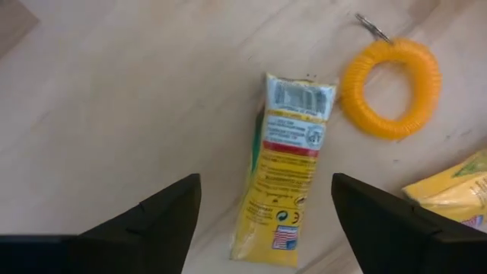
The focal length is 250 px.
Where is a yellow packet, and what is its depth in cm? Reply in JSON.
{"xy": [293, 116], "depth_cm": 10.9}
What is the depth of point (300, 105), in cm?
11.0
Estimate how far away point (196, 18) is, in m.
0.126
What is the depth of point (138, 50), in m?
0.126
